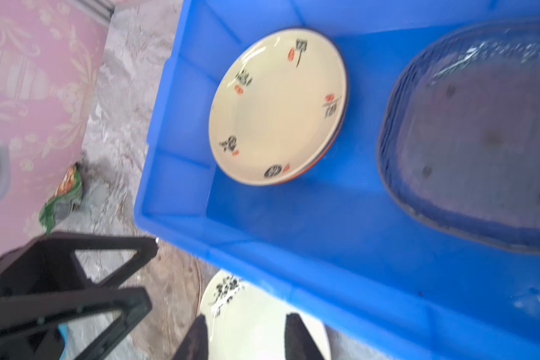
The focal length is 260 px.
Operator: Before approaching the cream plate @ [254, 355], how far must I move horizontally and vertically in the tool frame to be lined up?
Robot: 12 mm to the right, then 189 mm down.
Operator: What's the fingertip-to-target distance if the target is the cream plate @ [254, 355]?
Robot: About 216 mm.
